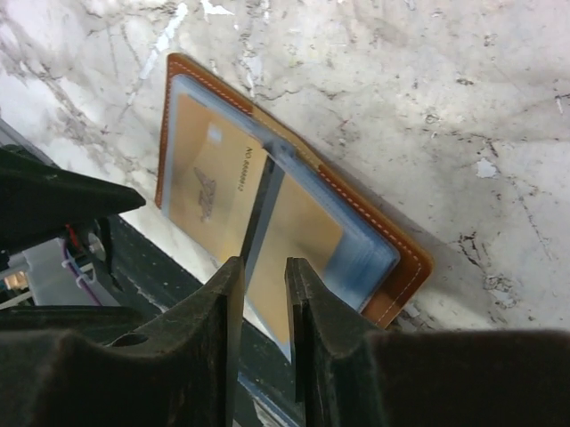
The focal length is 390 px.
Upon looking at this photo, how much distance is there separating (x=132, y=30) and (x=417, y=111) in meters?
0.169

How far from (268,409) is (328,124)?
0.215m

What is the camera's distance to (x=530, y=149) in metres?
0.109

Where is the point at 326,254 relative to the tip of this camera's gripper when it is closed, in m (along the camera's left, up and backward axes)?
(-0.024, 0.003, -0.005)

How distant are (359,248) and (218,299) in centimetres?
6.3

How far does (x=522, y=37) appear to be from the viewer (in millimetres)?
100

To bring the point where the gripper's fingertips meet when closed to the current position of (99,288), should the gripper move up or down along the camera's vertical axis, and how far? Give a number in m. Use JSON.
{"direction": "down", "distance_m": 0.067}

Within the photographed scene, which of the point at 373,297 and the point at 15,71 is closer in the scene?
the point at 373,297

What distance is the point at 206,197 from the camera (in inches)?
8.08

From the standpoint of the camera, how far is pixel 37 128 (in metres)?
0.382

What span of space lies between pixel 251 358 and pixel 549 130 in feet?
0.741

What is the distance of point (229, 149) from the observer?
17.9 centimetres

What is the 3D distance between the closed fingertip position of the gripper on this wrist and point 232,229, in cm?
5.6

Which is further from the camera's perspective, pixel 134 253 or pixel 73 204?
pixel 134 253

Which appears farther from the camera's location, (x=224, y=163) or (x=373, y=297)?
(x=224, y=163)

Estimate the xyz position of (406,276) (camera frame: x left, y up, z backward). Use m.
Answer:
(-0.045, -0.023, -0.141)

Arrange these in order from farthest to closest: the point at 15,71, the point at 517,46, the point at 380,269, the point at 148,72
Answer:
the point at 15,71 > the point at 148,72 > the point at 380,269 > the point at 517,46

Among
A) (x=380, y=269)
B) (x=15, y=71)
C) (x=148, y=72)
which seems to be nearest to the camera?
(x=380, y=269)

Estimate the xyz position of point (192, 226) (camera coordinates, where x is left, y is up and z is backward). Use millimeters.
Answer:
(54, -8, -227)

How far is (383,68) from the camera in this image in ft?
0.421

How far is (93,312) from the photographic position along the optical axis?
0.468ft

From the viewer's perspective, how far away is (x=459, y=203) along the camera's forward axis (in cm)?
12.9

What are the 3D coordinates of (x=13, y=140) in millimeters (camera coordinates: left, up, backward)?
(324, 87, -457)

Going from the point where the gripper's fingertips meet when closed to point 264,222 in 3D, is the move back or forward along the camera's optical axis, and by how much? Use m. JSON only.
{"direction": "forward", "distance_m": 0.029}

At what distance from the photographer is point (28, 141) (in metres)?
0.419

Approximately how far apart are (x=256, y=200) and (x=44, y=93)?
271 mm

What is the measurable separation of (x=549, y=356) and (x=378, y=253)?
105mm
